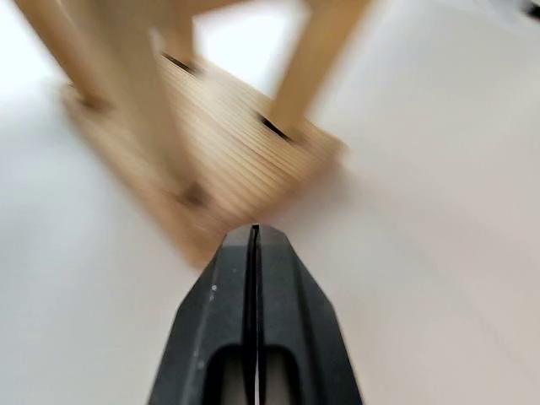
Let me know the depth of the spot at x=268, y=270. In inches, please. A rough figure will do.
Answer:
~3 inches
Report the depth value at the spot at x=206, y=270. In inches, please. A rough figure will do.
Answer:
~3 inches
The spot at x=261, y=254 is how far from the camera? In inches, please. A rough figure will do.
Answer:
~3 inches
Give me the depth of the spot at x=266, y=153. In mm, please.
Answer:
~194 millimeters
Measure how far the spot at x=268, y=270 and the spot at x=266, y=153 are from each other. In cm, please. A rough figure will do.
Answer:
~14 centimeters
